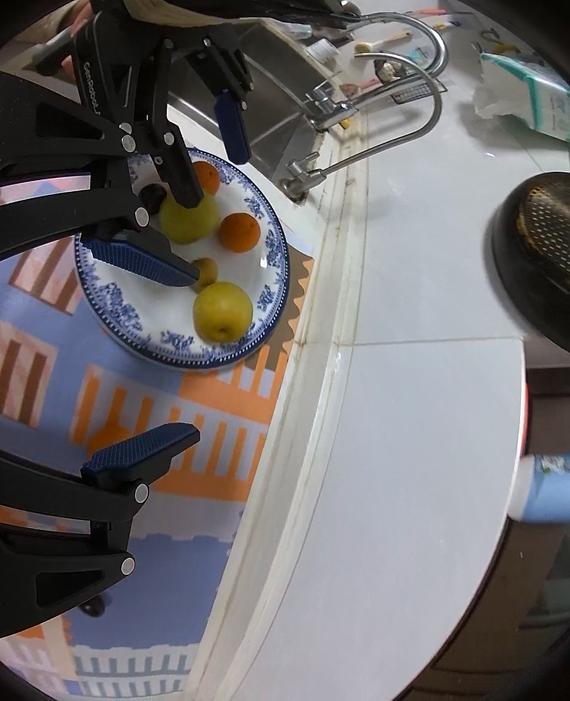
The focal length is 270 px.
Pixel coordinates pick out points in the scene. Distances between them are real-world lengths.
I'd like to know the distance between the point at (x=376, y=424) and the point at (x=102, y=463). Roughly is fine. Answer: 23 cm.
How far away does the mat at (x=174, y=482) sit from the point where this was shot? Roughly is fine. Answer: 21 cm.
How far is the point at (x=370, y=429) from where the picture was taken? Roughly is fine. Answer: 24 cm.
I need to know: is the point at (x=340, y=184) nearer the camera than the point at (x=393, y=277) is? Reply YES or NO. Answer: NO.
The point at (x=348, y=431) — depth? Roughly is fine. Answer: 25 cm.
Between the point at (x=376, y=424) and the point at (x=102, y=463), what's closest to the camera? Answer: The point at (x=102, y=463).
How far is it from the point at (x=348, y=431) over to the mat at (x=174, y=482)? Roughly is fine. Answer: 17 cm.
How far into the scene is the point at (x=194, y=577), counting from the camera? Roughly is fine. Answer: 20 cm.
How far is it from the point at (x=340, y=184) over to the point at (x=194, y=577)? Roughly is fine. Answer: 60 cm.
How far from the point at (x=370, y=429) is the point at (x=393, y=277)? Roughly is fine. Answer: 17 cm.
